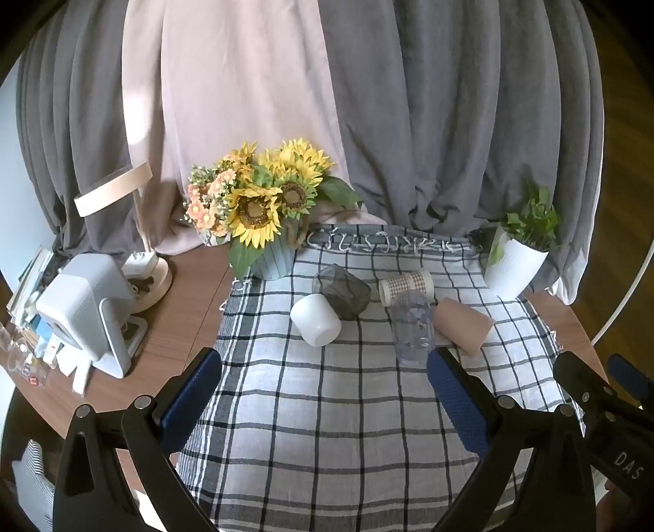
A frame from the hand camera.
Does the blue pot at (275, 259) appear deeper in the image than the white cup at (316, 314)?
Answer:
Yes.
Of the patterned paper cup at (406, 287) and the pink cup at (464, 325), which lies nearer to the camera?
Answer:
The pink cup sits closer.
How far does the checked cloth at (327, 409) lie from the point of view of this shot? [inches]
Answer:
12.7 in or so.
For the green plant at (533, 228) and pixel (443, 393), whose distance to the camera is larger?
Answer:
The green plant at (533, 228).
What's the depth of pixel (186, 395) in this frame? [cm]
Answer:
Its depth is about 7.3 cm.
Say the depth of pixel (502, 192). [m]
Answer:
Maybe 0.504 m.
